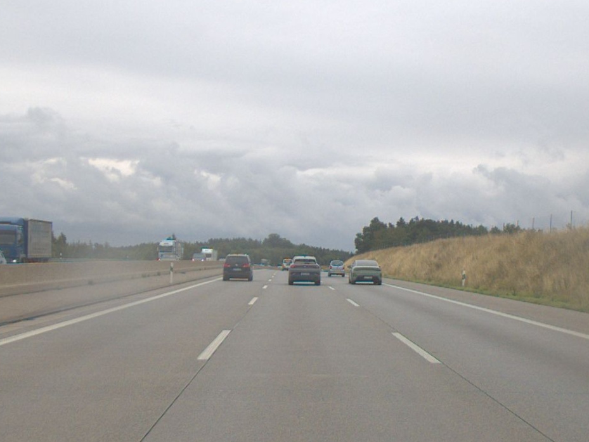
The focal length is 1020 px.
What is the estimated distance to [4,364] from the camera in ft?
46.9

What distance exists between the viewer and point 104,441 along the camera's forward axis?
8.42m

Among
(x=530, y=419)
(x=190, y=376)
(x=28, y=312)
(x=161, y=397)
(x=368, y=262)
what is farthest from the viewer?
(x=368, y=262)

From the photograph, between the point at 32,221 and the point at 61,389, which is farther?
the point at 32,221

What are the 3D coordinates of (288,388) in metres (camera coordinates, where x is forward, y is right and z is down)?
(11.95, -0.07, 1.87)

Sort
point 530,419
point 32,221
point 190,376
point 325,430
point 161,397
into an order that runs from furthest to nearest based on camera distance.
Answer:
1. point 32,221
2. point 190,376
3. point 161,397
4. point 530,419
5. point 325,430

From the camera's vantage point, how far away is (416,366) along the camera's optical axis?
571 inches

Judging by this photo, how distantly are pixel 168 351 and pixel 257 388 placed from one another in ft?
15.5

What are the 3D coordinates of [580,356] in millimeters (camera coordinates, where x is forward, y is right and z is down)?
(16311, 4612, 2082)

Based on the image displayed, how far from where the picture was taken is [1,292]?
29729 millimetres

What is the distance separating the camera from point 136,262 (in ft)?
186

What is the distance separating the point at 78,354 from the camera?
1591 centimetres

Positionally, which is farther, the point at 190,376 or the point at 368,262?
the point at 368,262

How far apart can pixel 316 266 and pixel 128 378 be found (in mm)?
44367

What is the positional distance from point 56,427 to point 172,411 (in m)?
1.38

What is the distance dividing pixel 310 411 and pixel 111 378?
11.7 ft

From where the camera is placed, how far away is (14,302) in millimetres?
28451

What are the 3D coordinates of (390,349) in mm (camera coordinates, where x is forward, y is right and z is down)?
(17143, 1609, 2054)

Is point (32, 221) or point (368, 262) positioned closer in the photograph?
point (368, 262)

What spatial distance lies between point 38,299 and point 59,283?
20.0 feet

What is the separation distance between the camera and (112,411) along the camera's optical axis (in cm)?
1008

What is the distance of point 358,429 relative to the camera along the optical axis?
9139mm

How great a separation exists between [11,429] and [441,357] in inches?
326
